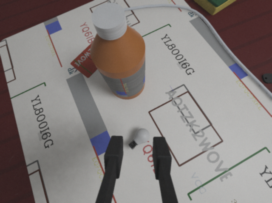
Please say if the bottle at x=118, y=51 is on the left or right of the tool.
left
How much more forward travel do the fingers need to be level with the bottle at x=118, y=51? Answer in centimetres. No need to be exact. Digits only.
3
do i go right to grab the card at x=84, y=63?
No.
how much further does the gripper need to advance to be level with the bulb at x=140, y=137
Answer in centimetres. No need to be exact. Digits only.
7
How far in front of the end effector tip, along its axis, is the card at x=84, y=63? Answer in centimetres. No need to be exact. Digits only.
17
